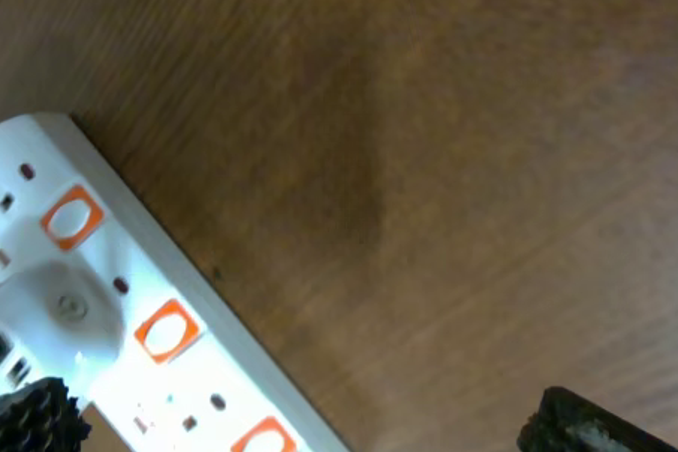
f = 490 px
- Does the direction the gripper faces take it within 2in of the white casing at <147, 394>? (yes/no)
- no
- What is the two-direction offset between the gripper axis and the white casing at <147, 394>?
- Left by 6.1cm; down by 6.2cm.
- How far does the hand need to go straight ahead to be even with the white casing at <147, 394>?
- Roughly 6.9cm.
